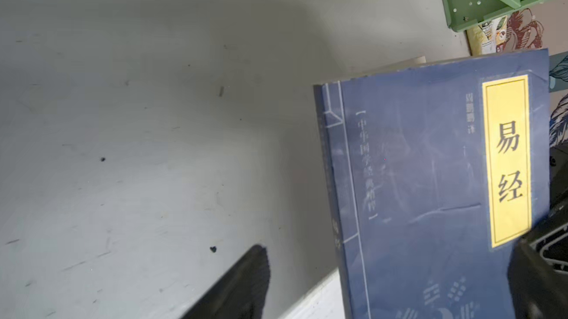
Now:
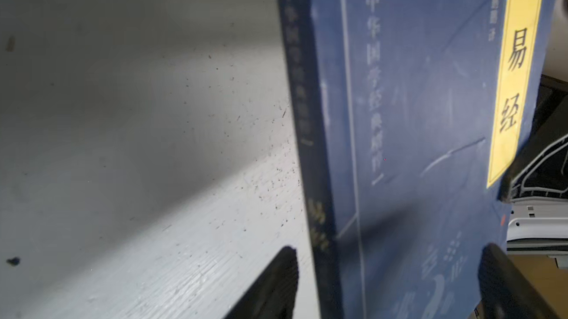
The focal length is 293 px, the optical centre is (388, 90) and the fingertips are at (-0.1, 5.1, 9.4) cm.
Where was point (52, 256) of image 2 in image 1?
[233, 248]
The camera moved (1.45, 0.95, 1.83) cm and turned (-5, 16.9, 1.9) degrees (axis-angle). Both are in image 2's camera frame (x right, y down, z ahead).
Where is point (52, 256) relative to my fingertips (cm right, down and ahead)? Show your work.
In image 1: (233, 248)
Lens distortion: small
Corrected for the turn = (233, 248) rotated by (5, -16.9, -1.9) degrees = (116, 256)
Disparity in x = 116 - 52 = 64 px
Pixels from centre = 116 - 388 = -272 px
Depth = (focal length * move right - pixels from centre * move ahead) / disparity = (293 * 1.45 - (-272) * 1.83) / 64 = (424.85 - (-497.76)) / 64 = 922.61 / 64 = 14.4 cm
Right of the camera: about -16.6 cm
Down from the camera: about 7.7 cm
From the fingertips = (right, down, depth) - fingertips = (-16.6, 7.7, 14.4) - (-0.1, 5.1, 9.4) = (-16.5, 2.6, 5.0) cm
Between the fingers? no
